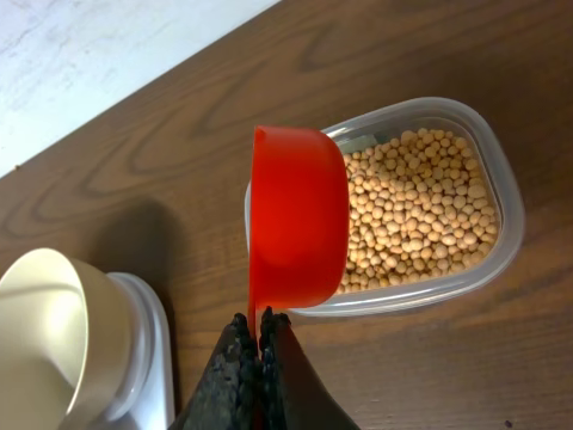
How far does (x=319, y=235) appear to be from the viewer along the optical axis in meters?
0.101

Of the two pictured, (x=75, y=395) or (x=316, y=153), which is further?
(x=75, y=395)

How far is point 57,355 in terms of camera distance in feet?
1.233

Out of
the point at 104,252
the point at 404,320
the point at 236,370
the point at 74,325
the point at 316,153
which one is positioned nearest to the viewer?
the point at 236,370

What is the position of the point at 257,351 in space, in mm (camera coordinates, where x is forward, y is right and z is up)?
(83, -6, -29)

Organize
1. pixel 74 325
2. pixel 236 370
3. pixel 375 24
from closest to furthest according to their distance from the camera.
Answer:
1. pixel 236 370
2. pixel 375 24
3. pixel 74 325

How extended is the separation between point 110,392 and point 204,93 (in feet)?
1.027

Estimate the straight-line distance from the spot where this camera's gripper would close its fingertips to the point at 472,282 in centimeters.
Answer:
15.7

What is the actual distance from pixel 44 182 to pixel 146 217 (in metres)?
0.237

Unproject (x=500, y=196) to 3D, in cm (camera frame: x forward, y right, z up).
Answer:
(21.6, 11.2, 1.0)

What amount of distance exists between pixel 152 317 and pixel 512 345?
28.3cm

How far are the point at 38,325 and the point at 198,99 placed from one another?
297mm

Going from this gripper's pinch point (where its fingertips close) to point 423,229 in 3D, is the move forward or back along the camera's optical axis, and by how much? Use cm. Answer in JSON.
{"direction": "forward", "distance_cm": 14.6}

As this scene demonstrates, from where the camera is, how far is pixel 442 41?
1.054ft

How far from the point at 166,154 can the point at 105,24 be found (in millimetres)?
150

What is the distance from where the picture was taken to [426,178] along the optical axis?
24.6 cm

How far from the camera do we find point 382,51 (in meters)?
0.342

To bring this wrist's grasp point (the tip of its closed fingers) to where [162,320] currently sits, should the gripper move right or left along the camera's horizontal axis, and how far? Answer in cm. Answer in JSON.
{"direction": "left", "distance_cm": 10.8}

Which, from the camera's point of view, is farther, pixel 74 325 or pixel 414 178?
pixel 74 325

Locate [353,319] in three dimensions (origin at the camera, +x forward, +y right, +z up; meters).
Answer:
(0.297, 0.050, -0.078)

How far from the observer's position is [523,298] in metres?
0.256

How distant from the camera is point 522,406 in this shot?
243 mm

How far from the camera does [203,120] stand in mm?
419

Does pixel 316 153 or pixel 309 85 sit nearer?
pixel 316 153

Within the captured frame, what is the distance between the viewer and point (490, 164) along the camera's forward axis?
223mm

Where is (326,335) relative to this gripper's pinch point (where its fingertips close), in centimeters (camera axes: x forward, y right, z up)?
(20.9, 4.0, -5.8)
